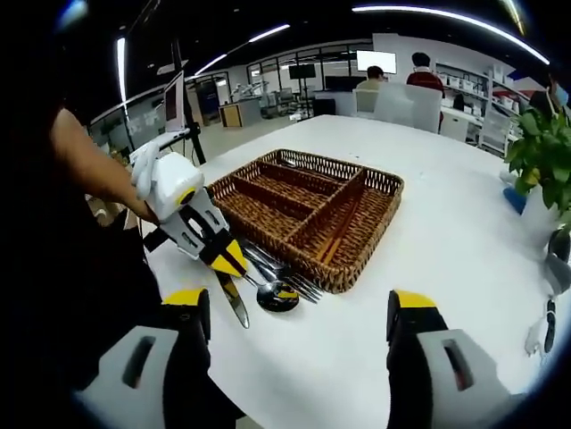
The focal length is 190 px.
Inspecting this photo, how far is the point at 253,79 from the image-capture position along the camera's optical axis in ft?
18.327

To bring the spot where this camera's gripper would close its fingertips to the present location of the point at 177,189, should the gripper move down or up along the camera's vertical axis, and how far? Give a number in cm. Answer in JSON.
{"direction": "up", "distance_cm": 7.5}

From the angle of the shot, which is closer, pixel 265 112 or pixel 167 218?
pixel 167 218

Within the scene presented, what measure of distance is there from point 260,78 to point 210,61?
6.434 ft

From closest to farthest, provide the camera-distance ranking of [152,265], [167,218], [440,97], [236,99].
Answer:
[167,218] < [152,265] < [440,97] < [236,99]

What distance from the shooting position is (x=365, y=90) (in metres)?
1.720

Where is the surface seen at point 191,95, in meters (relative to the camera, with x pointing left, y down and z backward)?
(3.641, -3.951, -4.944)

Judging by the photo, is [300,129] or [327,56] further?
[327,56]

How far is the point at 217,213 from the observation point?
250 mm

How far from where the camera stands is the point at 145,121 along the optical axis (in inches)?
173.11

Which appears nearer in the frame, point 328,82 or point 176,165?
point 176,165

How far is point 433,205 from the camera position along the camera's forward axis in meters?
0.347

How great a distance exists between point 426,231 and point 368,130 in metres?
0.662

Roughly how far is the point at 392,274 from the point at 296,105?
600.9 cm

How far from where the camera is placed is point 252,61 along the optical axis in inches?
202.17

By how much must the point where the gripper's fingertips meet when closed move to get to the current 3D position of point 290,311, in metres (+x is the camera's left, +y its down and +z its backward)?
(0.019, 0.082, -0.098)

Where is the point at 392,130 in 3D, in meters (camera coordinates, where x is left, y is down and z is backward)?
(-0.489, -0.400, -0.811)

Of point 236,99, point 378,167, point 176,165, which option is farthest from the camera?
point 236,99

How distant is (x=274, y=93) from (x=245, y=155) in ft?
18.428

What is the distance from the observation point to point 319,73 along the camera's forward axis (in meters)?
4.981

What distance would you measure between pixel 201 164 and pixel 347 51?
20.042ft

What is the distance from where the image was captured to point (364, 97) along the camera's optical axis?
1.783 metres

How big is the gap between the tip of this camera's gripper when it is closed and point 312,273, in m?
0.110

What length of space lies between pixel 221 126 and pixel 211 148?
2.488 m

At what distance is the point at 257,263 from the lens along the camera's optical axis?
283 millimetres

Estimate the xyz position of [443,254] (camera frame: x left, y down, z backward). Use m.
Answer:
(-0.258, 0.079, -0.247)

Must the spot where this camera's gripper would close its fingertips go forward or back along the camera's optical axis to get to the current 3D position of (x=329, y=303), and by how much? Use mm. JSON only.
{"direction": "forward", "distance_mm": 98}
